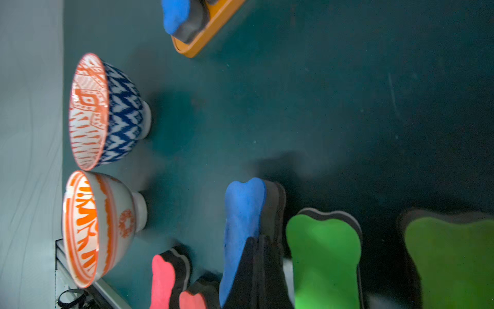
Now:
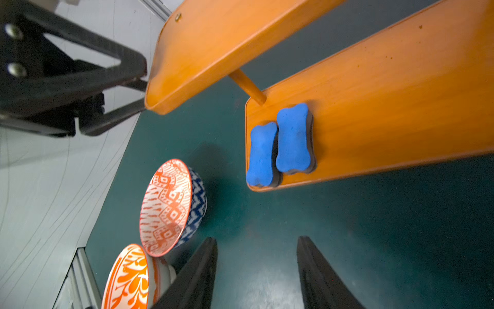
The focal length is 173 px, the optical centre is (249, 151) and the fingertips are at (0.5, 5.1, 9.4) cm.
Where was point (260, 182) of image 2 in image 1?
[180, 21]
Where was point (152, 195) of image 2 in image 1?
[81, 122]
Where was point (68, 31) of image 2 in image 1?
out of view
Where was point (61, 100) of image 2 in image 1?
out of view
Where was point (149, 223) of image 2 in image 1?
[86, 150]
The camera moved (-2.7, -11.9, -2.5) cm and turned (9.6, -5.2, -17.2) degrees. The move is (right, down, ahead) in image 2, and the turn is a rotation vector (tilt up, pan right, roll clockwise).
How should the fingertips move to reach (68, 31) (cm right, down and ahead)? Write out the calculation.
Match in image 1: out of view, so can't triangulate
Depth ~ 10.6 cm
Right of the camera ~ -11.1 cm
Down from the camera ~ -6.9 cm
Offset = (right, down, depth) - fingertips = (-11.1, -6.9, 10.6) - (0.5, 5.1, 9.4) = (-11.6, -12.0, 1.2) cm
Between the fingers? no
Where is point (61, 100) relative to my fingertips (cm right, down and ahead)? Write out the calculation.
Match in image 1: out of view, so can't triangulate
Depth ~ 11.5 cm
Right of the camera ~ -12.5 cm
Down from the camera ~ -3.2 cm
Offset = (right, down, depth) - fingertips = (-12.5, -3.2, 11.5) - (0.5, 5.1, 9.4) = (-13.0, -8.3, 2.1) cm
Between the fingers? no
